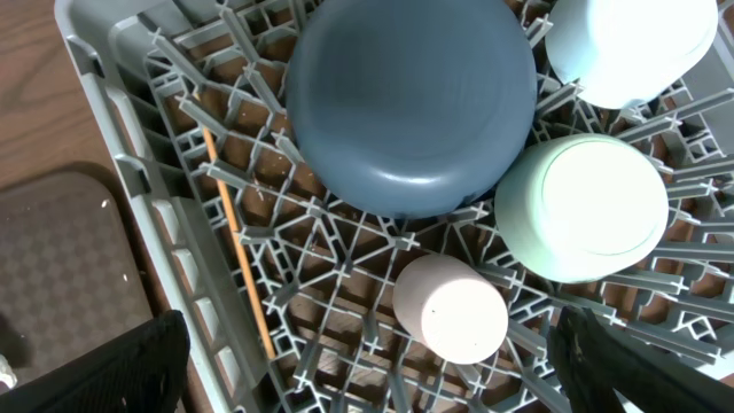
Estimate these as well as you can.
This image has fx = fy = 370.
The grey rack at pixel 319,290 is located 25.1 cm from the end effector's fingertips.
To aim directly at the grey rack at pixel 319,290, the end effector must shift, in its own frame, down.
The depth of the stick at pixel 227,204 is 32.2 cm.
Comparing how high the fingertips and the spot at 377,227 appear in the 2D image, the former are lower.
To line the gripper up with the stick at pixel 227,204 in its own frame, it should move 11.9 cm left and 6.3 cm down.
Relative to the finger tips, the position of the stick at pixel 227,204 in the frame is higher.
